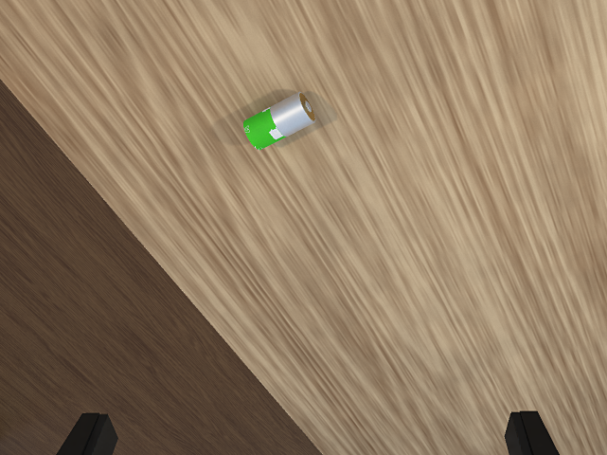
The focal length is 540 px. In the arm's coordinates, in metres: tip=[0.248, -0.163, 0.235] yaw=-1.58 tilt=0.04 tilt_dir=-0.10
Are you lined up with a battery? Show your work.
Battery: pixel (279, 120)
Going straight down, the gripper lands at: (331, 44)
Gap right in the picture ≈ -0.039 m
Gap up in the picture ≈ -0.049 m
Picture right, in the arm's axes = (cos(yaw), sin(yaw)) = (cos(-1.58), sin(-1.58)) = (-0.009, -1.000)
Picture up, in the arm's axes = (-sin(yaw), cos(yaw)) = (1.000, -0.009)
Move = gap right × picture right + gap up × picture up = -0.039 × (-0.009, -1.000) + (-0.049) × (1.000, -0.009) = (-0.049, 0.039) m
Goal = tip + move = (0.248, -0.163) + (-0.049, 0.039) = (0.199, -0.124) m
Length of the move = √((-0.049)² + 0.039²) = 0.063 m
Lined up (within 0.02 m)? 0.063 ≥ 0.02, so no
